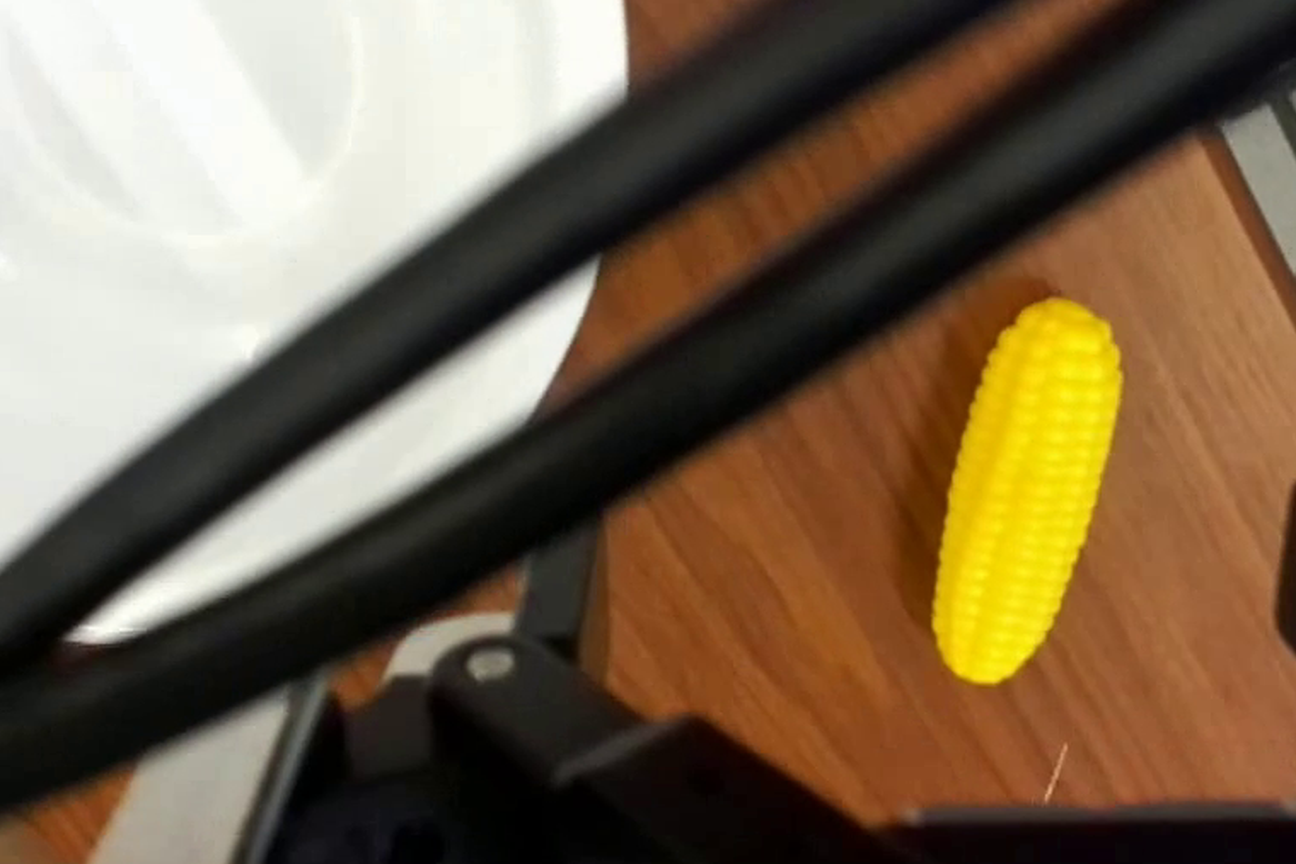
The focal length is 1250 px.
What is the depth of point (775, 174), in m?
0.28
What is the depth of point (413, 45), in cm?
27.0
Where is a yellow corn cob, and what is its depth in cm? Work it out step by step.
Position in the image: (1047, 396)
Endpoints: (973, 680), (1073, 304)
Size in pixels = sqrt((1073 - 973)^2 + (680 - 304)^2) = 389 px
Physical size: about 8.8 cm
Distance from the camera = focal length * physical size / size in pixels = 1250 * 8.8 / 389 = 28.3 cm
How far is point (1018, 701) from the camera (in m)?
0.31
